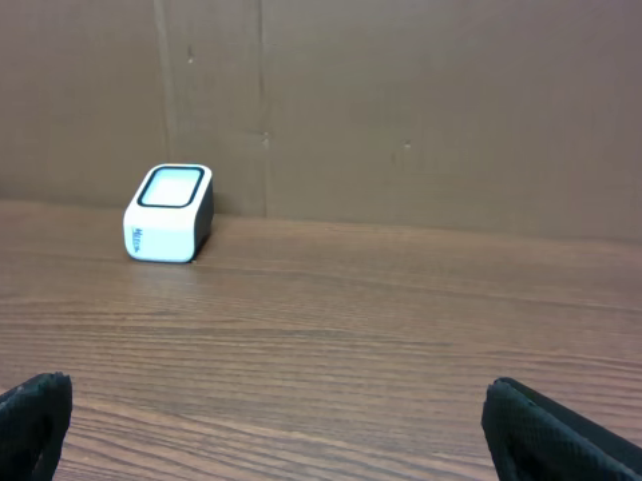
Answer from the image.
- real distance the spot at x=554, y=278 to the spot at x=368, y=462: 0.334 m
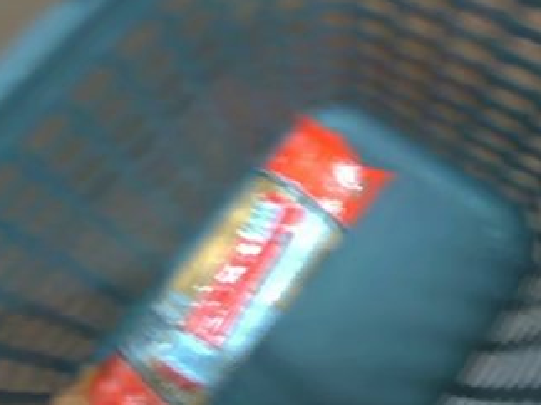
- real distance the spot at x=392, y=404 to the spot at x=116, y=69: 0.300 m
